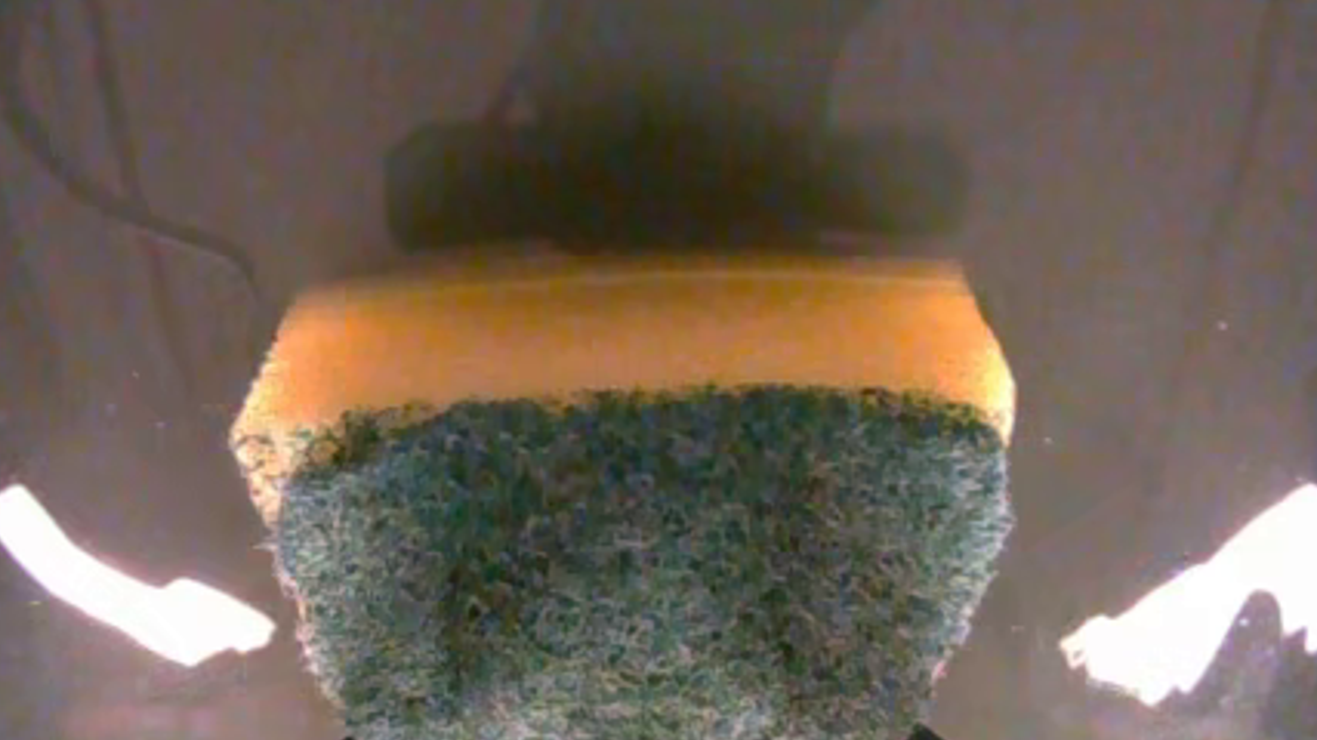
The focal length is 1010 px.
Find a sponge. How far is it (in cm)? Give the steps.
Location: (636, 541)
Edge pixels: (303, 613), (973, 613)
Size in the image = 973 − 303 = 670 px
True size ≈ 5.0 cm
Distance from the camera = focal length × true size ÷ size in the image = 1010 × 5.0 ÷ 670 = 7.5 cm
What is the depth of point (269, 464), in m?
0.07
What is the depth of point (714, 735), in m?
0.08
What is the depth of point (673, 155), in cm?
8.0
